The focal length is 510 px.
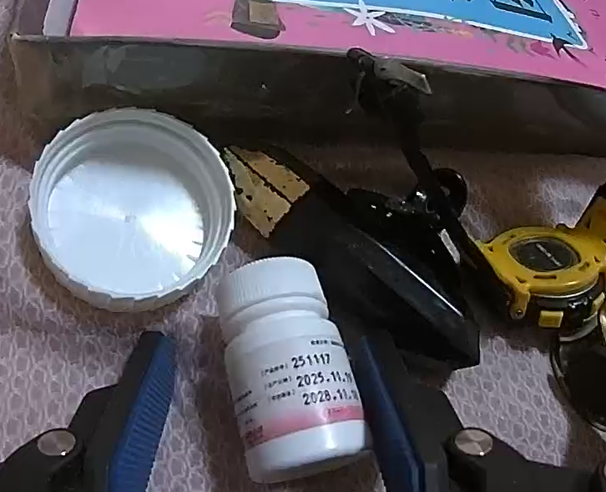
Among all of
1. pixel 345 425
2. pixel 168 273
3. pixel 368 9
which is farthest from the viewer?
pixel 368 9

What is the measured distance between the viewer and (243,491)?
10.6cm

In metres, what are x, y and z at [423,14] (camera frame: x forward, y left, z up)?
(0.185, -0.049, 0.091)

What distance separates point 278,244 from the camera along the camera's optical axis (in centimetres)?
13.2

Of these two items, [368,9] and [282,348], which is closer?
[282,348]

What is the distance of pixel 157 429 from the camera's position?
99 millimetres

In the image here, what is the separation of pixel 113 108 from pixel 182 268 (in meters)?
0.046

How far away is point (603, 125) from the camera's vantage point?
163 millimetres

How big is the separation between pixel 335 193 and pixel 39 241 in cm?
7.6

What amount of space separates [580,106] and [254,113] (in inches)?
4.25

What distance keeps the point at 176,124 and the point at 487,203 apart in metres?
0.102

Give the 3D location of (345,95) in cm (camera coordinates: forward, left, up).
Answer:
(13.3, -1.2, 4.0)

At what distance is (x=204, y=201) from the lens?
0.126 metres

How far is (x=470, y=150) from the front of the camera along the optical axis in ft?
0.550

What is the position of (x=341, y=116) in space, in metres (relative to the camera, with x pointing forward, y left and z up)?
(0.141, -0.011, 0.036)

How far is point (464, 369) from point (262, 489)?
62mm

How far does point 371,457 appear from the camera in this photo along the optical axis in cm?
11.5

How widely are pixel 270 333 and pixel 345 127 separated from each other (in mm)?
70

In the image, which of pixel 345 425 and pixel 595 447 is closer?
pixel 345 425

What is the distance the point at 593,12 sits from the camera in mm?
233

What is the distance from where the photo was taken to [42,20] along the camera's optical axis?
122 millimetres

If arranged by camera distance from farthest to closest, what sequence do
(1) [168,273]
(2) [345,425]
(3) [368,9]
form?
(3) [368,9]
(1) [168,273]
(2) [345,425]

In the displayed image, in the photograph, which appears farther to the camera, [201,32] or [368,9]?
[368,9]
